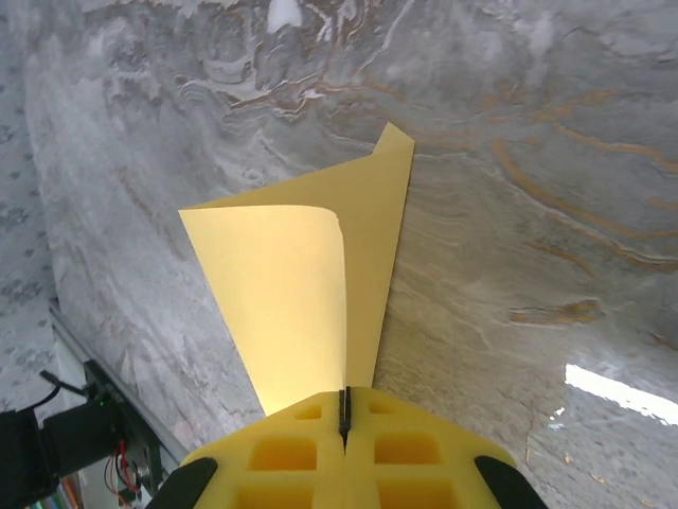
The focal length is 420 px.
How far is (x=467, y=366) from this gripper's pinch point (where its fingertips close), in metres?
0.057

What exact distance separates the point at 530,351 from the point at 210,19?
0.666ft

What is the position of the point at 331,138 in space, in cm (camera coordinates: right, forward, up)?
(-0.4, 15.8, 4.5)

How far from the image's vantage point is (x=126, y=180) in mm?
318

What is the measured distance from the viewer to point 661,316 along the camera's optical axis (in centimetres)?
9.5

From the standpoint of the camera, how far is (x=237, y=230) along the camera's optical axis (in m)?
0.128

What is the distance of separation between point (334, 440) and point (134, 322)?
35.3cm

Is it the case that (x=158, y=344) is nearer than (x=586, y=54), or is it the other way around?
(x=586, y=54)

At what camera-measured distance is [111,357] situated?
0.442m

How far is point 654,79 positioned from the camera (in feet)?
0.290

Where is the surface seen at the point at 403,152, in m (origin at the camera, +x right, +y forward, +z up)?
(0.020, 0.133, 0.033)

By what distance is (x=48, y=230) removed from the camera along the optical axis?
0.553 m

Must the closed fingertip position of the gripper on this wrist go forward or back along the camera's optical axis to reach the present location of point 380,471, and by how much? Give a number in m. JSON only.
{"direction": "back", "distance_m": 0.034}

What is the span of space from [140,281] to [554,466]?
315mm

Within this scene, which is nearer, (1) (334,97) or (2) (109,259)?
(1) (334,97)

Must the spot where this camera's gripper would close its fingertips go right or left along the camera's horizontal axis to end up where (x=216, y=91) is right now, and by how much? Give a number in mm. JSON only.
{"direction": "left", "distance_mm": 64}

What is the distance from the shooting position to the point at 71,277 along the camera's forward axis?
50.9 cm

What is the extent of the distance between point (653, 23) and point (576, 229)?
0.046 metres

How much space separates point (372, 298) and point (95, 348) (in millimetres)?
469

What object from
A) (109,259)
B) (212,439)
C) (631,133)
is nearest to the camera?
(631,133)

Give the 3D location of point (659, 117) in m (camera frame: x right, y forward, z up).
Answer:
(0.069, 0.089, 0.030)

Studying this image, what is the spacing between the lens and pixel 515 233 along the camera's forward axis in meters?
0.116

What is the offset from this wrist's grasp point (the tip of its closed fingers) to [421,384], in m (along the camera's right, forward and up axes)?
(0.028, 0.056, -0.011)

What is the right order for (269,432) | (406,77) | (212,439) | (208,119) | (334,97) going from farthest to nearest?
(212,439), (208,119), (334,97), (406,77), (269,432)

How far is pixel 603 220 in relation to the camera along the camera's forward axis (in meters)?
0.100

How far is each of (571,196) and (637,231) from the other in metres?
0.017
